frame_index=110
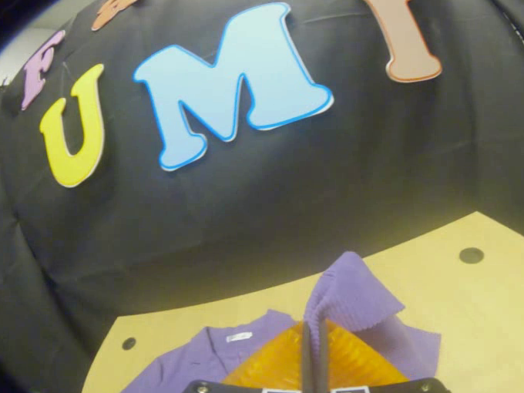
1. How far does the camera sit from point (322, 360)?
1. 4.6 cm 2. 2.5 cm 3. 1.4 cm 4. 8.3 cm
4
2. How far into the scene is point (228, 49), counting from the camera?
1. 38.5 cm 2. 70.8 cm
1
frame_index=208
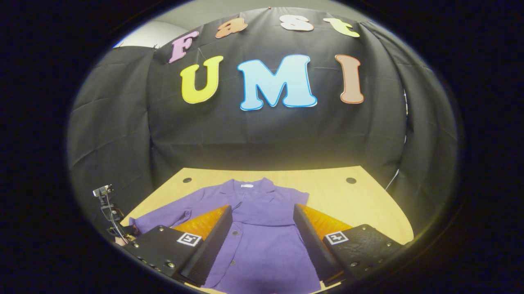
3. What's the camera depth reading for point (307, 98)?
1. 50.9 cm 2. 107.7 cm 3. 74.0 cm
1
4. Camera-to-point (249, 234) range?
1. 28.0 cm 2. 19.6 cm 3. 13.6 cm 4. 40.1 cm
1
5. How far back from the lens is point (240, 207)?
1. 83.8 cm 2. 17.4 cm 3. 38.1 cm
3
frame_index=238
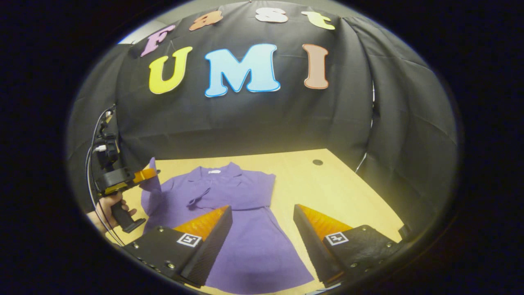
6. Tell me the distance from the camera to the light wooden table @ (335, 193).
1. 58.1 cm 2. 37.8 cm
2
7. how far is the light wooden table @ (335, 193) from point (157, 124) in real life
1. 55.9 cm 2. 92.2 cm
2
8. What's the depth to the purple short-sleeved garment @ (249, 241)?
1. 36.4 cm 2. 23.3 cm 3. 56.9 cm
2
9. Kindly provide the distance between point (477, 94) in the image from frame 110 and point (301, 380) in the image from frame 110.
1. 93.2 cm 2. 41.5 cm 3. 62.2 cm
3
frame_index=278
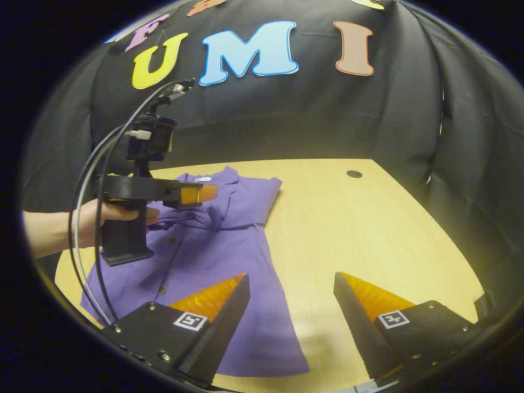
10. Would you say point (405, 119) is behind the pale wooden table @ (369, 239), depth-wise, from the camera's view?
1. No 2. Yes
2
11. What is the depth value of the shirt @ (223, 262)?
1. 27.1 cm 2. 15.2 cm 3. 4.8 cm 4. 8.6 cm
1
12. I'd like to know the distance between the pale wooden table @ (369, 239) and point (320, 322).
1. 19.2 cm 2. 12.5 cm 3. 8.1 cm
1
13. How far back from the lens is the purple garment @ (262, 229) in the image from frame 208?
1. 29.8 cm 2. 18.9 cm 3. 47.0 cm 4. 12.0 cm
1
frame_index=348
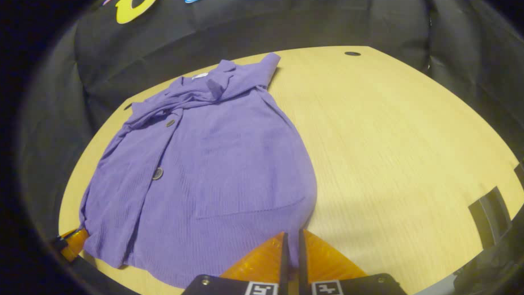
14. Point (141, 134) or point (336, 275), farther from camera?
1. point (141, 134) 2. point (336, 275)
1
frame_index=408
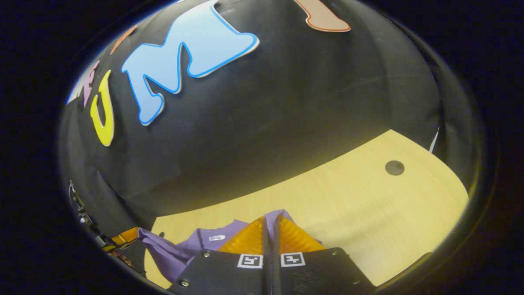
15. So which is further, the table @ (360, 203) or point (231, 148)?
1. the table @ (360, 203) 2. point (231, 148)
2
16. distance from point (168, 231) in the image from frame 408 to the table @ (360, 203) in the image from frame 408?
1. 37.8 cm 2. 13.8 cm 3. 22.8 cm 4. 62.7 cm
4
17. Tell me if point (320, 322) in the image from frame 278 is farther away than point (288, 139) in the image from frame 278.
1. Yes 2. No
2
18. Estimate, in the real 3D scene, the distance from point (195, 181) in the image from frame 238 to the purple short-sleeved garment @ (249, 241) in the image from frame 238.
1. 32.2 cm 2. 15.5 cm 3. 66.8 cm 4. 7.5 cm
1
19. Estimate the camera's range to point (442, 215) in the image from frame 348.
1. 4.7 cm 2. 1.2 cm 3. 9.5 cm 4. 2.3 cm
3
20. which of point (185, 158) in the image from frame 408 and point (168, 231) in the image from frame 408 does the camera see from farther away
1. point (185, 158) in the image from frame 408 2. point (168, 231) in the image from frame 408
2
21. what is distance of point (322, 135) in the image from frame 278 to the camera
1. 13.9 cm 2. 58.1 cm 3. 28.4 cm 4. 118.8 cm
2
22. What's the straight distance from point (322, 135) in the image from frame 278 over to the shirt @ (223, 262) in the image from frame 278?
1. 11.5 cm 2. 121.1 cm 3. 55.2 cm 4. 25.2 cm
3
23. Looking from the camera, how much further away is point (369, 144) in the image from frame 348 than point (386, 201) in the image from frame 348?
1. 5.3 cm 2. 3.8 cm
1
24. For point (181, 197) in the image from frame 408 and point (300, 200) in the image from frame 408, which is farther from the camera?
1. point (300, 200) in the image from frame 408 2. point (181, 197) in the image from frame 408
2
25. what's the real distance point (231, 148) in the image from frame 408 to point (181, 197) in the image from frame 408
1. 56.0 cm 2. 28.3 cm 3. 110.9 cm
2
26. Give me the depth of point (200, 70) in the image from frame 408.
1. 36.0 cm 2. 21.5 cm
2
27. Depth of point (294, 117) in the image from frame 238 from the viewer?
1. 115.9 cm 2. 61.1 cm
2
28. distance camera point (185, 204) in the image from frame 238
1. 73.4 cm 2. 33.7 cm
2
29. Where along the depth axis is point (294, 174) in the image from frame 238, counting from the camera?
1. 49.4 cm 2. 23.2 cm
1
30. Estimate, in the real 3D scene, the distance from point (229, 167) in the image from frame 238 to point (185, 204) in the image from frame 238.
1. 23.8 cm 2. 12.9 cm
1
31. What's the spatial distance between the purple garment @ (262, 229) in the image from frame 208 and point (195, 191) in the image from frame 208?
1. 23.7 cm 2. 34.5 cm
2
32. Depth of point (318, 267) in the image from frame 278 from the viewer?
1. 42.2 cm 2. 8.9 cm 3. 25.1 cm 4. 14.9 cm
3
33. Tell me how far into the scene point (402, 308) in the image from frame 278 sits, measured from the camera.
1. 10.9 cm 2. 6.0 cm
2
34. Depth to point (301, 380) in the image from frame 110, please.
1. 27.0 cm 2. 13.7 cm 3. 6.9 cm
3
